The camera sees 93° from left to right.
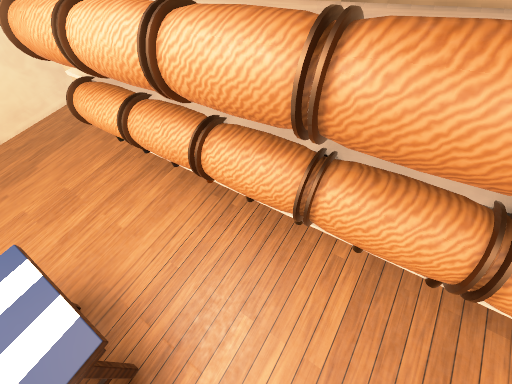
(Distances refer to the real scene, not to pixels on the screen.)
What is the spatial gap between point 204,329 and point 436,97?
204.4 cm

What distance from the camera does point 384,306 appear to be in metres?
1.851

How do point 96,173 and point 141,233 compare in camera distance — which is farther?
point 96,173

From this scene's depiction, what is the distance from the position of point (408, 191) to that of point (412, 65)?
61.3cm

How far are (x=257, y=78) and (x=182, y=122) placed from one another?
0.923m

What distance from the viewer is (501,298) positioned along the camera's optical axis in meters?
0.935

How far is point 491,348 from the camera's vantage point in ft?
5.324

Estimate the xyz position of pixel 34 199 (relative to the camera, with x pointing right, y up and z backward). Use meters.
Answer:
(-2.775, -0.094, -3.057)

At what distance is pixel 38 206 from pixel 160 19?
10.230 feet

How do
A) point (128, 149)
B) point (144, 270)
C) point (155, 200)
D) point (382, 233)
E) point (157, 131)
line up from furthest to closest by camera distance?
point (128, 149) → point (155, 200) → point (144, 270) → point (157, 131) → point (382, 233)

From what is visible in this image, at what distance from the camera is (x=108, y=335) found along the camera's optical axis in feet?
6.497

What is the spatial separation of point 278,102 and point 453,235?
0.850 m

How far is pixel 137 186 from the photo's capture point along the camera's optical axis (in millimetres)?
2961

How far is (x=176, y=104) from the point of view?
179.8 centimetres

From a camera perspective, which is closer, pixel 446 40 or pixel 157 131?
pixel 446 40

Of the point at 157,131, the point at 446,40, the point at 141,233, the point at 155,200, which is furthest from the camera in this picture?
the point at 155,200

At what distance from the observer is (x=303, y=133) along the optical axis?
0.923 meters

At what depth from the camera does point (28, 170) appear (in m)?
3.429

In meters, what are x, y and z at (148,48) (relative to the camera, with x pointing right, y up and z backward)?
(-0.449, 0.599, -1.019)

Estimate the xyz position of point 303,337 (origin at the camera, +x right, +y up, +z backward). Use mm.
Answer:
(350, -1072, -1798)

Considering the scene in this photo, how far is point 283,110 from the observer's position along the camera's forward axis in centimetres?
85.5

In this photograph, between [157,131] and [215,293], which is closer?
[157,131]

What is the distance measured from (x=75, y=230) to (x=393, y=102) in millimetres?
3171
